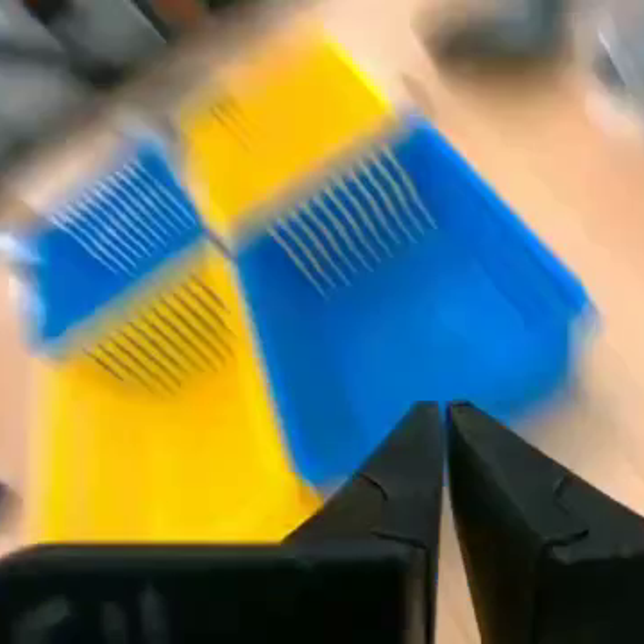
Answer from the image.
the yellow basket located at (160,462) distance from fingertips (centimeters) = 24.2
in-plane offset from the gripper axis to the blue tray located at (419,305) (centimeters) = right by 0.6, down by 3.3
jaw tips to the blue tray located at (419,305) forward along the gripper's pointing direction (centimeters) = 17.2
